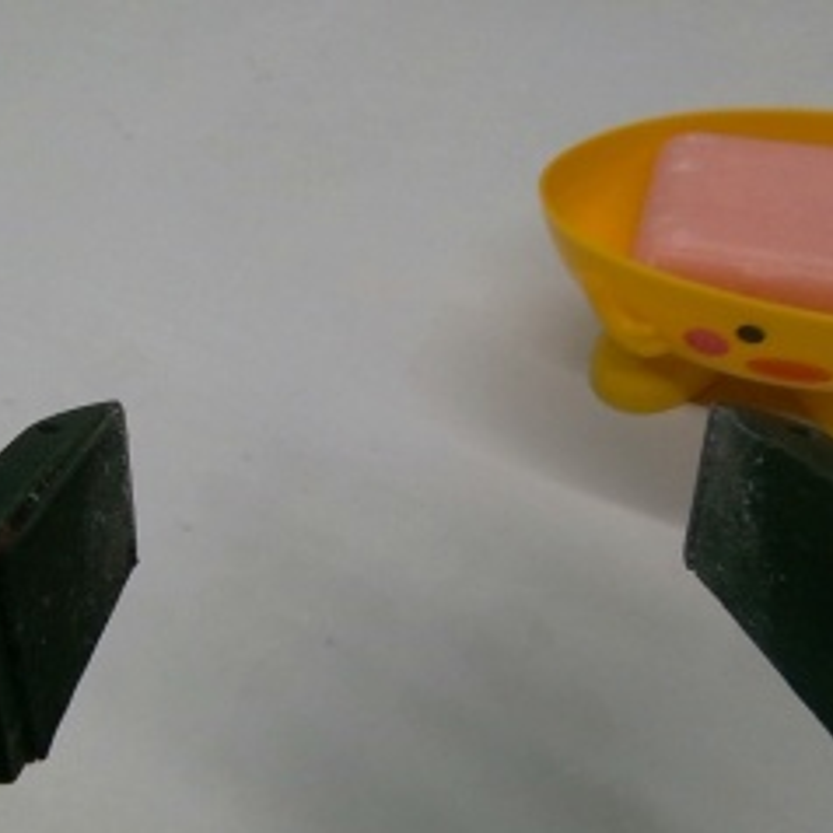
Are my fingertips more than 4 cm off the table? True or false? true
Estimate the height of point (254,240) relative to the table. approximately 0.0 cm
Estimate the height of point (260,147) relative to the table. approximately 0.0 cm
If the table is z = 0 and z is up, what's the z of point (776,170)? approximately 5.6 cm
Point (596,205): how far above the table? approximately 4.2 cm
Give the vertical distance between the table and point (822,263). approximately 5.4 cm
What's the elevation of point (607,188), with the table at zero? approximately 4.4 cm
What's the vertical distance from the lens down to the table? approximately 17.7 cm
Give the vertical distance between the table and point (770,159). approximately 5.6 cm
